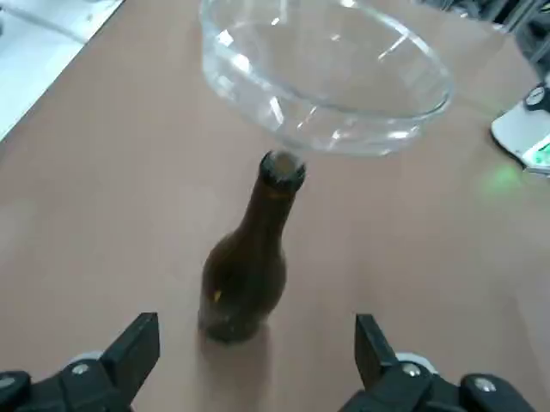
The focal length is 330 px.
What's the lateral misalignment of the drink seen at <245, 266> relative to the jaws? 0.021m to the left.
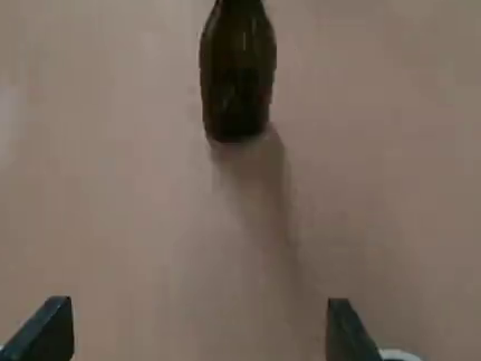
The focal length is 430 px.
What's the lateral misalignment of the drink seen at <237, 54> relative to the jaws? 0.015m to the right.
